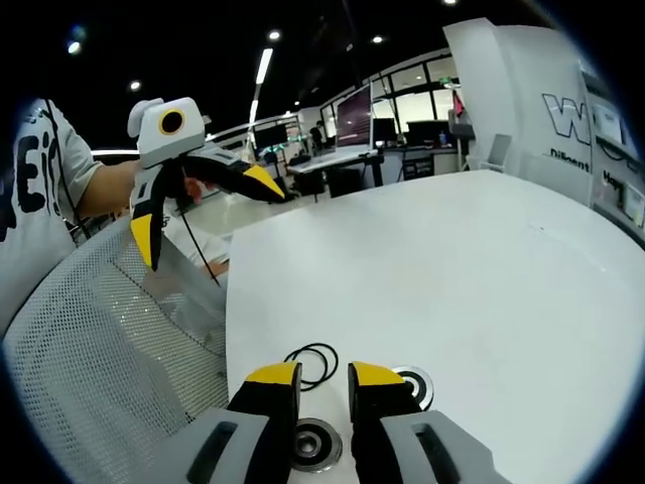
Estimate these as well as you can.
the spot at (487, 152) vs the spot at (465, 268) farther: the spot at (487, 152)
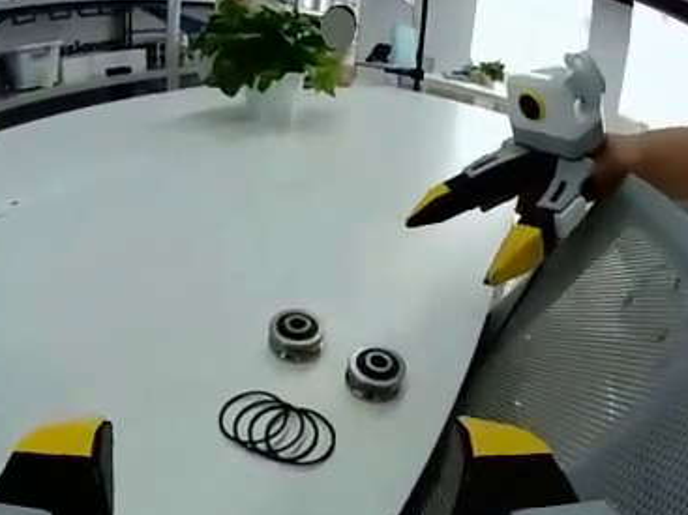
the spot at (597, 12) vs the wheels near (297, 336) farther: the spot at (597, 12)
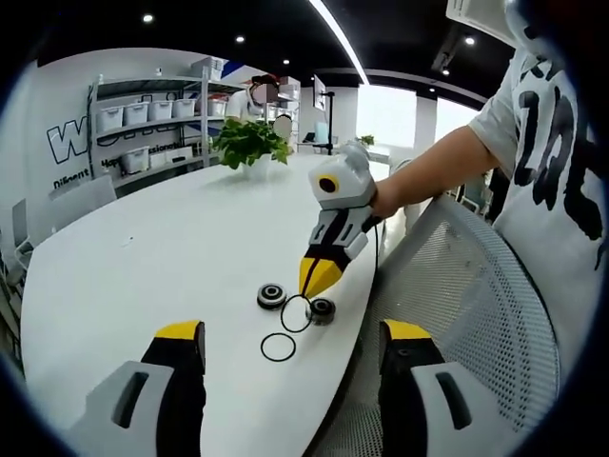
the spot at (292, 244) vs the spot at (159, 185) farther: the spot at (159, 185)
